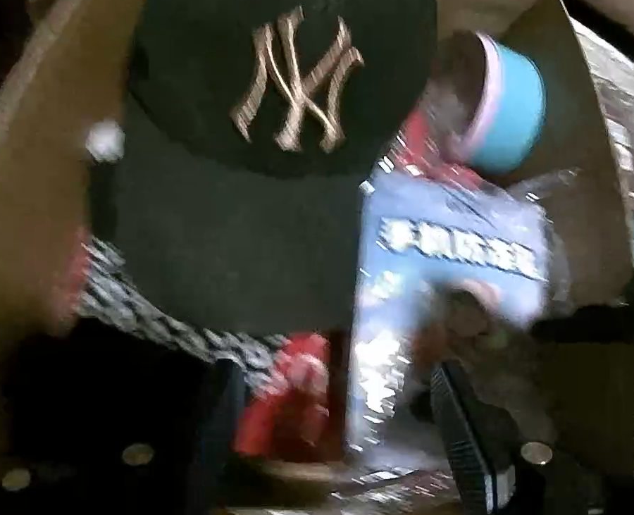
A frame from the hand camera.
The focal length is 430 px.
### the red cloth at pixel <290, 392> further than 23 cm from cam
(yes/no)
No.

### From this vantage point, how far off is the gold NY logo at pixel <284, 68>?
15.6 cm.

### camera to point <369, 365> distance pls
17.8 cm.

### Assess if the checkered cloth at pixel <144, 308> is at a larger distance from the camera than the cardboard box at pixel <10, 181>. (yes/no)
Yes.

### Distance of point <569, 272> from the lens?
21.0 cm.

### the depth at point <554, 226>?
22.4 cm.

